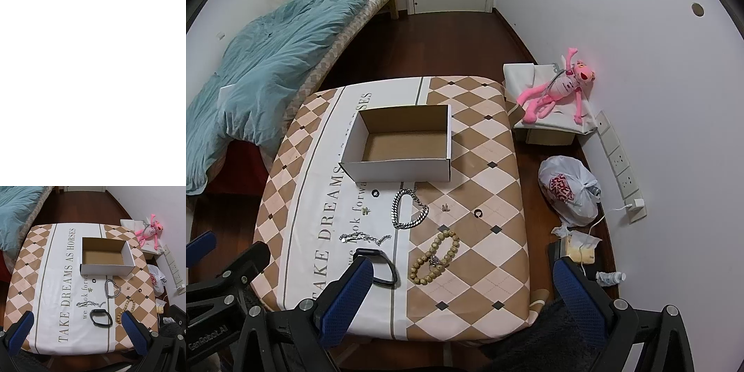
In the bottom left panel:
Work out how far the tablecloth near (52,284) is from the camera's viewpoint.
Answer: 0.341 metres
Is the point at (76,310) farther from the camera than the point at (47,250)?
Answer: no
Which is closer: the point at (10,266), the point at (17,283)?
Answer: the point at (17,283)
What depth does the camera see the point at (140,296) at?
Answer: 0.366 metres
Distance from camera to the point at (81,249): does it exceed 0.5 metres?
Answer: no
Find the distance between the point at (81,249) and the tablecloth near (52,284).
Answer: 0.152 metres
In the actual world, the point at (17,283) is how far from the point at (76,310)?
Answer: 0.243 metres
